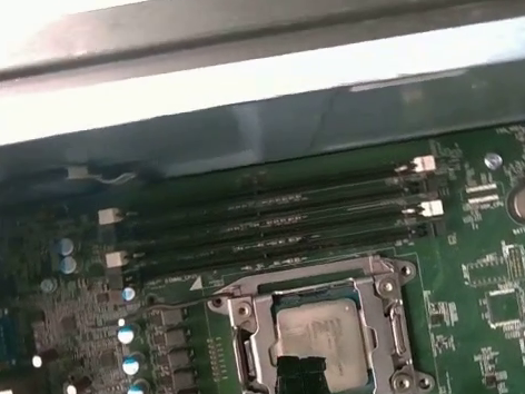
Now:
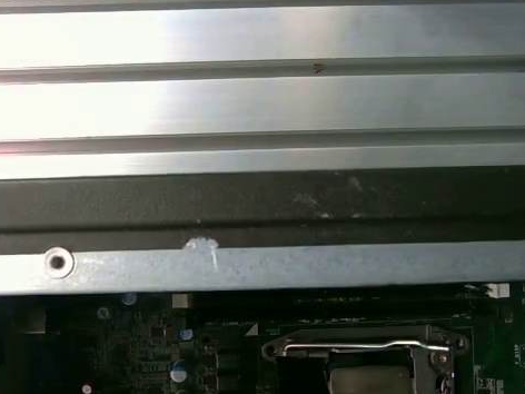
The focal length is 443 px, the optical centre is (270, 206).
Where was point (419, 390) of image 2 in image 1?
[368, 321]
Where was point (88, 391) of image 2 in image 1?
[38, 362]
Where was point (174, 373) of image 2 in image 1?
[121, 334]
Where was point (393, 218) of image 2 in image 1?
moved
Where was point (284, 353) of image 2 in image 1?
[229, 301]
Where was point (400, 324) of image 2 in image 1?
[343, 259]
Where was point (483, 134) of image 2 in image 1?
hidden
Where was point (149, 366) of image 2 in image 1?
[99, 333]
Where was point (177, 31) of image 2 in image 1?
hidden
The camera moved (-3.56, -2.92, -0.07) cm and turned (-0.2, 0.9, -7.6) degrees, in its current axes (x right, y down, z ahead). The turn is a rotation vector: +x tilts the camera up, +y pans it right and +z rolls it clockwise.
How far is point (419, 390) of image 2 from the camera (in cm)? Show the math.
Same point in image 1: (368, 321)
Lens distortion: small
With the camera's turn undone = (368, 321) rotated by (0.2, -0.9, 7.6) degrees = (345, 330)
Disparity in x = 345 − 419 = -74 px
Pixels from centre = 345 − 270 = 75 px
Depth = (focal length × move right − pixels from centre × move ahead) / disparity = (443 × (-3.56) − 75 × (-0.07)) / (-74) = (-1577.08 − (-5.25)) / (-74) = -1571.83 / (-74) = 21.2 cm
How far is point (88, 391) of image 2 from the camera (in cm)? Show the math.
Same point in image 1: (38, 362)
Lens distortion: small
With the camera's turn undone = (38, 362) rotated by (0.2, -0.9, 7.6) degrees = (11, 329)
Disparity in x = 11 − 88 = -77 px
Pixels from centre = 11 − 270 = -259 px
Depth = (focal length × move right − pixels from centre × move ahead) / disparity = (443 × (-3.56) − (-259) × (-0.07)) / (-77) = (-1577.08 − 18.13) / (-77) = -1595.21 / (-77) = 20.7 cm
